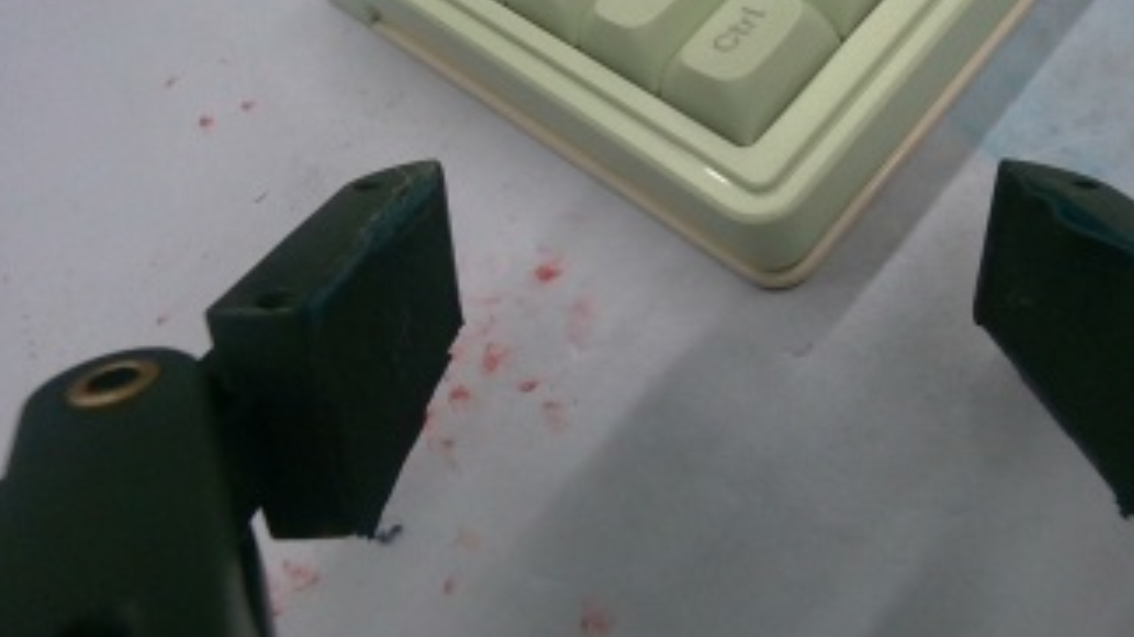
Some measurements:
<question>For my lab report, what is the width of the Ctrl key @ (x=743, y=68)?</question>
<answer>Edge to edge, the Ctrl key @ (x=743, y=68) spans 2.2 centimetres.</answer>
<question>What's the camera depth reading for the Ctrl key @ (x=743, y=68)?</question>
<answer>The camera sees the Ctrl key @ (x=743, y=68) at a depth of 10.7 centimetres.</answer>
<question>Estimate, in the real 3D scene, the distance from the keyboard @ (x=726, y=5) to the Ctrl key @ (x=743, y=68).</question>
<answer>From the keyboard @ (x=726, y=5) to the Ctrl key @ (x=743, y=68) it is 1.4 centimetres.</answer>
